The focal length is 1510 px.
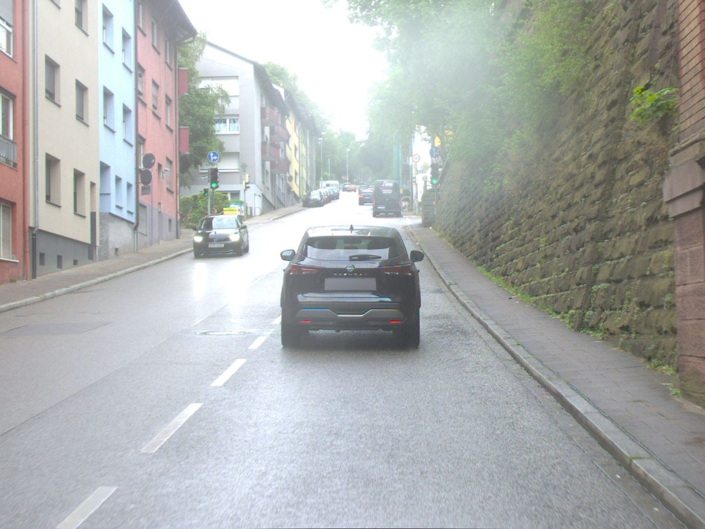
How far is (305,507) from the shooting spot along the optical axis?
8808mm

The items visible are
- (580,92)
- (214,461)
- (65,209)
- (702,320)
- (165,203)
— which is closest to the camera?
(214,461)

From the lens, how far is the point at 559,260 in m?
26.7

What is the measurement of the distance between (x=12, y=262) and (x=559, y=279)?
1573cm

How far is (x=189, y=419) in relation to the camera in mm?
12927

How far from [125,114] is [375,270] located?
3453 centimetres

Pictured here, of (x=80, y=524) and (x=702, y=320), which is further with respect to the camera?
(x=702, y=320)

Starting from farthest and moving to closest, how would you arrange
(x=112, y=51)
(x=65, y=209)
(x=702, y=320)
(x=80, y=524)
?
(x=112, y=51) > (x=65, y=209) > (x=702, y=320) > (x=80, y=524)

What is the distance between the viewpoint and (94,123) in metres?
45.7

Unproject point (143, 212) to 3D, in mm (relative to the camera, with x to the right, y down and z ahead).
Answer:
(-7582, -1885, 54812)

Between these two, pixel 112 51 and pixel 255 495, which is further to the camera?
pixel 112 51

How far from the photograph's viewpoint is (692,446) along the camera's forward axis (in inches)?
417

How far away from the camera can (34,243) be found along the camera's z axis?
38.9m

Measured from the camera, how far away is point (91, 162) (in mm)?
45144

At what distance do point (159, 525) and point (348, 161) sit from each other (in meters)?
10.9

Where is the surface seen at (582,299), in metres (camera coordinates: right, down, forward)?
(3.52, 0.53, 23.04)

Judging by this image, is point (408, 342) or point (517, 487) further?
point (408, 342)

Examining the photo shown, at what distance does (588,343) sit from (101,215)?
2942cm

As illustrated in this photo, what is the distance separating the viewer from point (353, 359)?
61.5 feet

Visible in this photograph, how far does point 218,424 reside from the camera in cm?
1254

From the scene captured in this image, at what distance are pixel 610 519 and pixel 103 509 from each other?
287cm

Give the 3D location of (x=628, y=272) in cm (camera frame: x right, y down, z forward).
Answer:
(353, 10, 1924)

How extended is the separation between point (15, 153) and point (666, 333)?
955 inches
